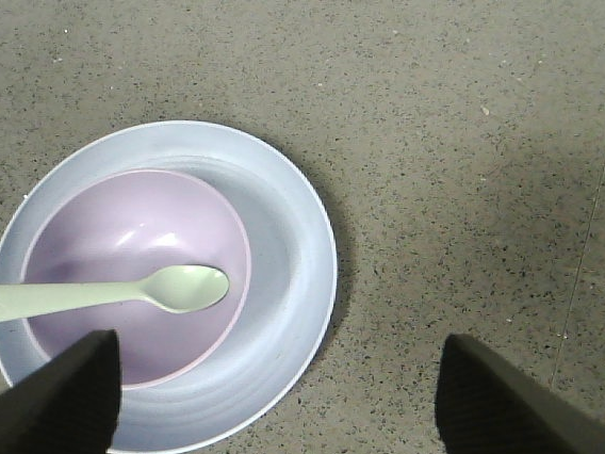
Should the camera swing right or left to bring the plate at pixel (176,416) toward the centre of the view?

left

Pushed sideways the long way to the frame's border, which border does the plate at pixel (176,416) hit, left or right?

right

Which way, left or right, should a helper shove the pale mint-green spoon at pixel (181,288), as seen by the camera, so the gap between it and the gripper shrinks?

right

